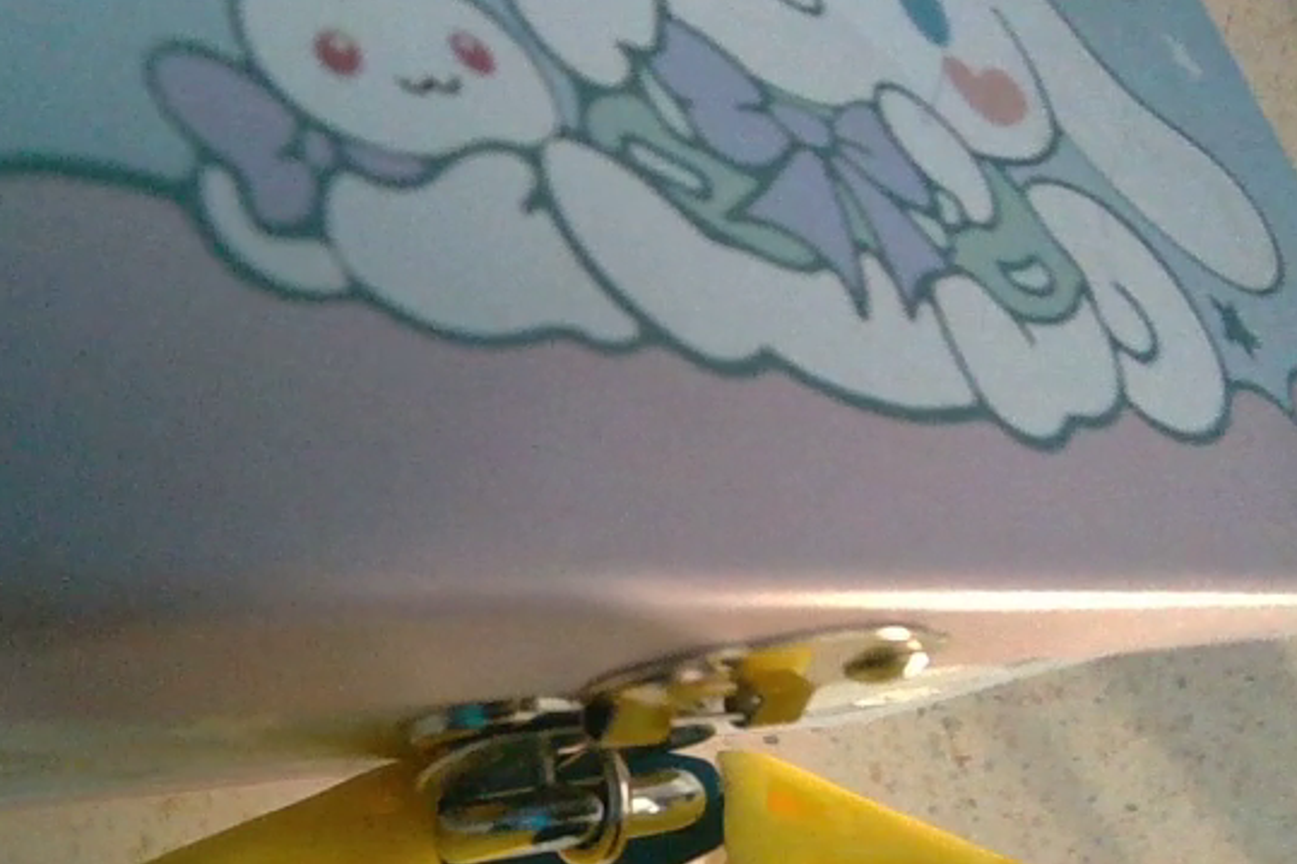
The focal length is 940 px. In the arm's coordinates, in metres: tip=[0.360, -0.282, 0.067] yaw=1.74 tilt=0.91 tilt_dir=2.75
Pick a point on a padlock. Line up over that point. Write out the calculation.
Padlock: at (566, 800)
Spot straight below the gripper: (582, 807)
Gap right in the image ≈ -0.014 m
Gap up in the image ≈ 0.002 m
Image right, in the arm's axes = (cos(yaw), sin(yaw)) = (cos(1.74), sin(1.74)) = (-0.168, 0.986)
Image up, in the arm's axes = (-sin(yaw), cos(yaw)) = (-0.986, -0.168)
Move = gap right * image right + gap up * image up = -0.014 * (-0.168, 0.986) + 0.002 * (-0.986, -0.168) = (0.000, -0.014) m
Target = tip + move = (0.360, -0.282) + (0.000, -0.014) = (0.360, -0.296) m
Length of the move = sqrt(0.000^2 + (-0.014)^2) = 0.014 m
Lined up already (within 0.02 m)? 0.014 < 0.02, so yes
